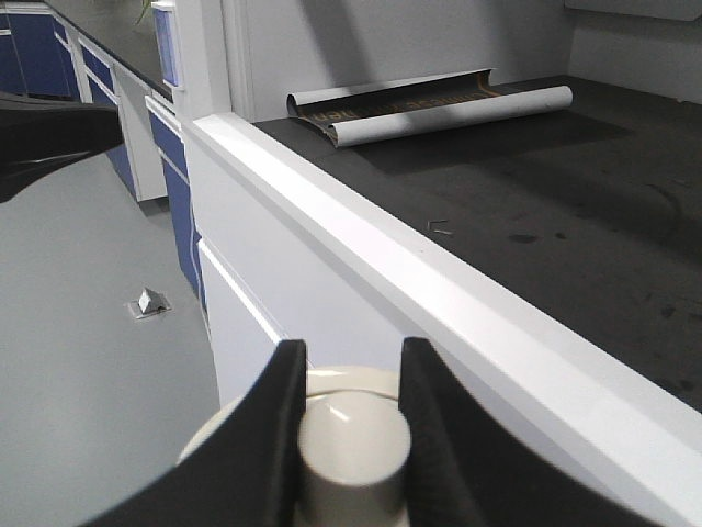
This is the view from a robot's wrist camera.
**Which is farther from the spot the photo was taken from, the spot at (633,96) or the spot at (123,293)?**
the spot at (123,293)

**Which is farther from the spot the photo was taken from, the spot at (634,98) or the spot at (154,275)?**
the spot at (154,275)

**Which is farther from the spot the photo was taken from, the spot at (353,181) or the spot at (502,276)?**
the spot at (353,181)

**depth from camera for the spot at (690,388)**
roughly 332 mm

